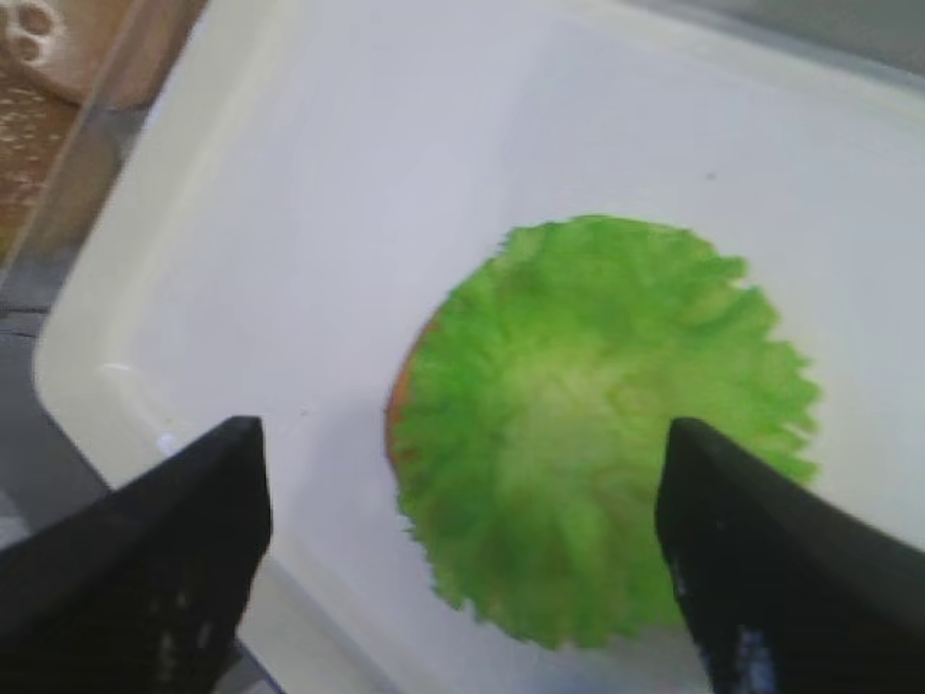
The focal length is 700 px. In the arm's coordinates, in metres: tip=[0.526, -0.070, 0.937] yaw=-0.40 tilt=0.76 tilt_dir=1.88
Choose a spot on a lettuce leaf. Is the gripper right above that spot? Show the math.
Lettuce leaf: at (601, 428)
Going straight down, the gripper lands at: (612, 463)
Error right in the image ≈ -0.003 m
Error up in the image ≈ 0.009 m
Image right, in the arm's axes = (cos(yaw), sin(yaw)) = (cos(-0.40), sin(-0.40)) = (0.921, -0.389)
Image up, in the arm's axes = (-sin(yaw), cos(yaw)) = (0.389, 0.921)
Move = error right × image right + error up × image up = -0.003 × (0.921, -0.389) + 0.009 × (0.389, 0.921) = (0.001, 0.009) m
Target = tip + move = (0.526, -0.070) + (0.001, 0.009) = (0.527, -0.061) m
Length of the move = √(0.001² + 0.009²) = 0.009 m
Lined up (within 0.02 m)? 0.009 < 0.02, so yes
